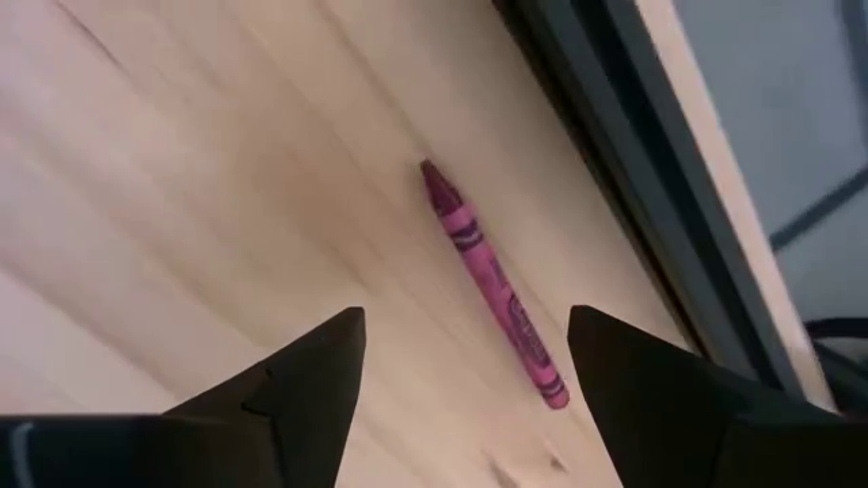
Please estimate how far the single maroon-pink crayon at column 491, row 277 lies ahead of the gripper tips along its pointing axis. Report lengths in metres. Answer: 0.007 m
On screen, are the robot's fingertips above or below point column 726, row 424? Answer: above
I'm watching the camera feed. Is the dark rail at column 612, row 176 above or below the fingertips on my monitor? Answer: above
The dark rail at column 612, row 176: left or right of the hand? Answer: right
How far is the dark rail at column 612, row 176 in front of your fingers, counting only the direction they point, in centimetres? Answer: 2.6 cm
